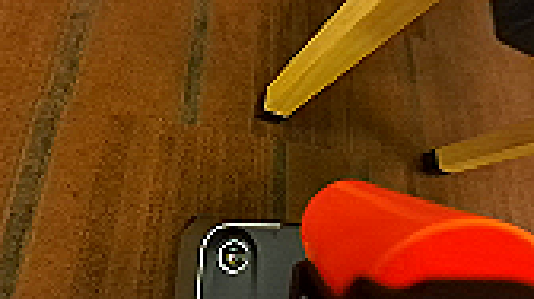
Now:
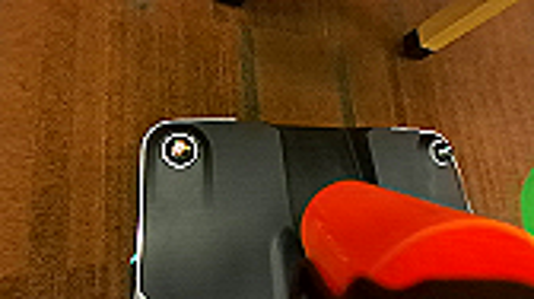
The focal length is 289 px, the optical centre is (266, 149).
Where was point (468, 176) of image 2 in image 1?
hidden
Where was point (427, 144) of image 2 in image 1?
hidden
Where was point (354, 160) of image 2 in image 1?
hidden
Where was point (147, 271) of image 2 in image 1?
out of view
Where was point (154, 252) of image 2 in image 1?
out of view
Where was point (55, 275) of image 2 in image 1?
out of view
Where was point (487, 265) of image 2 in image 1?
on the gripper
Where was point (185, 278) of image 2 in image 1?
out of view
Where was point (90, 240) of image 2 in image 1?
out of view
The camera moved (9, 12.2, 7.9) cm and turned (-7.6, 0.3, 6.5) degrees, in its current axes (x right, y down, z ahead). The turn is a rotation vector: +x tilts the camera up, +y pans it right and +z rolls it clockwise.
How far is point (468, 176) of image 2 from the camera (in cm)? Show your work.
Match in image 1: hidden, so can't triangulate
Depth by eye: about 105.8 cm
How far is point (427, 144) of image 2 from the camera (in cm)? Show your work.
Match in image 1: hidden, so can't triangulate
Depth by eye: about 64.6 cm
